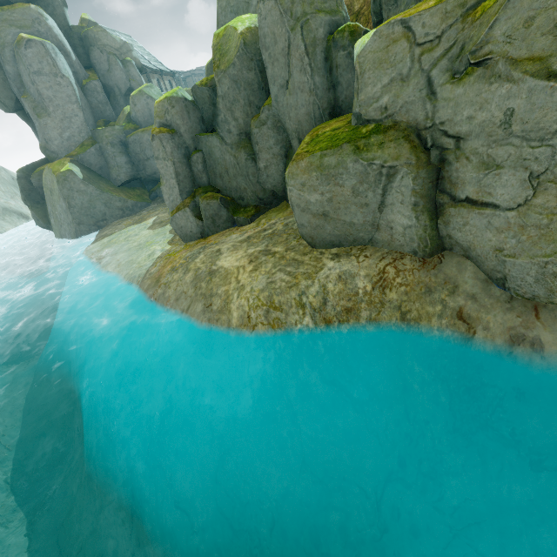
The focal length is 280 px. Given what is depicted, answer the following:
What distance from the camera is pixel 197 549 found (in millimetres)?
6898

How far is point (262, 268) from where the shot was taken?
26.8ft

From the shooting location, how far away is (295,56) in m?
7.69

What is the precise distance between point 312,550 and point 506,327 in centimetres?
625

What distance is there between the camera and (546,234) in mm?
4426

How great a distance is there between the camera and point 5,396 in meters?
15.5

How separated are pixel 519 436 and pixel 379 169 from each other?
5.69 m

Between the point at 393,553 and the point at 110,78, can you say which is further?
the point at 110,78

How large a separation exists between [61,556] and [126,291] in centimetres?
951

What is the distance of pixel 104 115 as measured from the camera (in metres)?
26.6

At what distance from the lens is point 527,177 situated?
451 centimetres

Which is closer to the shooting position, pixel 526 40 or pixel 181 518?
pixel 526 40

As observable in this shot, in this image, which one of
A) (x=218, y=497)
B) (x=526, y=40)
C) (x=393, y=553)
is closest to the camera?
(x=526, y=40)

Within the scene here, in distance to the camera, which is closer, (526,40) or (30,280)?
(526,40)

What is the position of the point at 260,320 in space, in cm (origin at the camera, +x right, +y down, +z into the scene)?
(-47, 111, 736)

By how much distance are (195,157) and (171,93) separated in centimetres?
254

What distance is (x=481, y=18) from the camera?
4520 mm

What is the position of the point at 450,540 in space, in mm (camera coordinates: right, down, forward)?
(3134, 4769, 5078)

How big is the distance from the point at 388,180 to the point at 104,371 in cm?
1111

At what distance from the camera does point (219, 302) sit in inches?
323

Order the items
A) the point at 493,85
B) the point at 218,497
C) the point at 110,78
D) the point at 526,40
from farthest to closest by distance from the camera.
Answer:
1. the point at 110,78
2. the point at 218,497
3. the point at 493,85
4. the point at 526,40

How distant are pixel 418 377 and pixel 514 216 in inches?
140

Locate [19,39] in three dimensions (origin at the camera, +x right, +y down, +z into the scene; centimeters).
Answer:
(-1986, -1832, 2136)
